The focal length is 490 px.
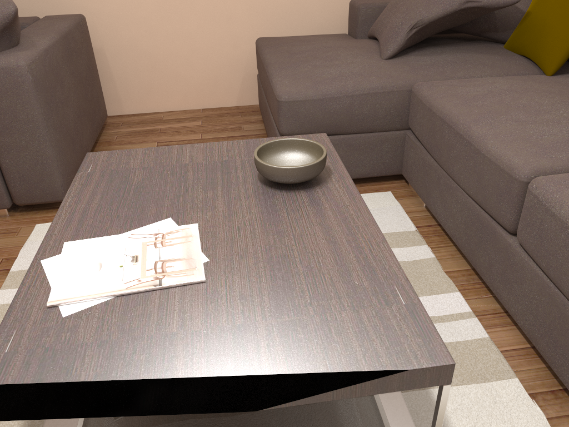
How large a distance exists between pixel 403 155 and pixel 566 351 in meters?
1.36

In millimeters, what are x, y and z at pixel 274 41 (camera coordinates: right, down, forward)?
(-63, -1103, 3170)

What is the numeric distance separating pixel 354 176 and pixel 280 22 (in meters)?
1.57

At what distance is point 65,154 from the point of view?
2494 mm

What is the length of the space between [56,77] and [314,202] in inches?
69.7

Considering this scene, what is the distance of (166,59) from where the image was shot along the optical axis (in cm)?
357

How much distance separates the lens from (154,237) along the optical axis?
1.24 metres

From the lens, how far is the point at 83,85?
293 centimetres

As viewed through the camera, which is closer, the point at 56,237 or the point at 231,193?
the point at 56,237

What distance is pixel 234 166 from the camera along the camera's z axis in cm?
160

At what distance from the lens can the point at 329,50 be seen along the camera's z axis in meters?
2.77

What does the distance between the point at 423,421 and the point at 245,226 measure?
756 millimetres

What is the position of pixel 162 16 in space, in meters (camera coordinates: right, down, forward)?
(-0.85, -1.36, 3.42)

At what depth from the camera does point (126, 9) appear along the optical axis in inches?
133

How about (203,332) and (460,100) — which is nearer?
(203,332)

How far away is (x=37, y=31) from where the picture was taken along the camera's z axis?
2.64 metres

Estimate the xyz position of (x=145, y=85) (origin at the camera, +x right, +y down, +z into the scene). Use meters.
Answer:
(-1.03, -0.95, 3.64)

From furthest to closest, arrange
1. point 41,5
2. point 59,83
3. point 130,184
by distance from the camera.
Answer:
1. point 41,5
2. point 59,83
3. point 130,184

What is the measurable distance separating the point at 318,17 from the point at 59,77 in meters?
1.89

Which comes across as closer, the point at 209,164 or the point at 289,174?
the point at 289,174

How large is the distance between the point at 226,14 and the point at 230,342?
120 inches

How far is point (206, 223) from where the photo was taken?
1301 millimetres

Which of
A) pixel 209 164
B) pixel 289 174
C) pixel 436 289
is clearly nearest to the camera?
pixel 289 174
